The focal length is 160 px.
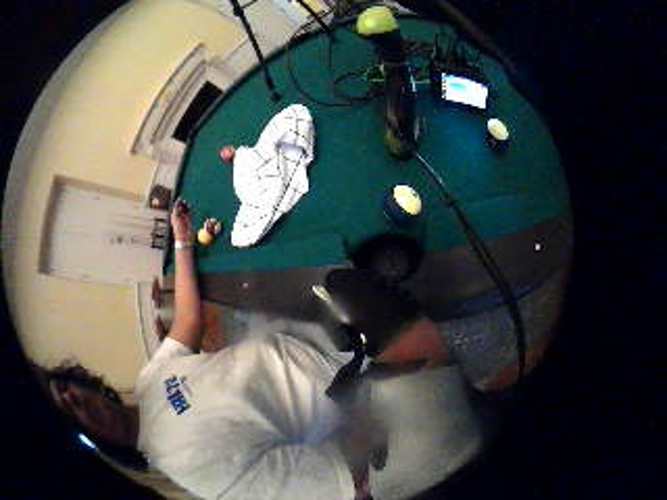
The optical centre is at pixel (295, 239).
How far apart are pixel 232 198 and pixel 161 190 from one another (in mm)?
2332

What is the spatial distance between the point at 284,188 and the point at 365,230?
0.190m

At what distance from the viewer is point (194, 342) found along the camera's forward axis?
39.3 cm

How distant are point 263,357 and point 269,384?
76 mm

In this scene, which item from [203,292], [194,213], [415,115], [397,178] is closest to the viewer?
[415,115]

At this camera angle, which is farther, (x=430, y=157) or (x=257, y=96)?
(x=257, y=96)

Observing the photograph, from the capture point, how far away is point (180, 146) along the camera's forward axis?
1.920 m

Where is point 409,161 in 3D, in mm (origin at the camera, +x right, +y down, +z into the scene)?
(200, -138, 230)

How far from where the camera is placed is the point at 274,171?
1.063 ft

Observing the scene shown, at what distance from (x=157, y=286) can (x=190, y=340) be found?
5.154 ft

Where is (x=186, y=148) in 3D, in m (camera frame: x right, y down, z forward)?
(-0.824, -0.683, 0.964)

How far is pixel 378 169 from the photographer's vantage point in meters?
0.263

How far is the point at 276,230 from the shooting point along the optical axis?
0.379 meters

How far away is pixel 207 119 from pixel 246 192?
1.027 m

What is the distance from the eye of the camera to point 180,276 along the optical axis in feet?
1.458

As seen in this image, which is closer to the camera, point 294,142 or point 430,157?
point 430,157

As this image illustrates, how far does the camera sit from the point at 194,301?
447 millimetres

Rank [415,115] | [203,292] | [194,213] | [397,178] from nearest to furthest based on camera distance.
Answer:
[415,115] → [397,178] → [203,292] → [194,213]

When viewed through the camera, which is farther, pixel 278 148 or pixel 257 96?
pixel 257 96

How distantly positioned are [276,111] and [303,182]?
1.140 ft

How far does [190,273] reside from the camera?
463 millimetres

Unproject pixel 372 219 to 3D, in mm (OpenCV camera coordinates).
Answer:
(131, -34, 262)

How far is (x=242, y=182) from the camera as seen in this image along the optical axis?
17.84 inches
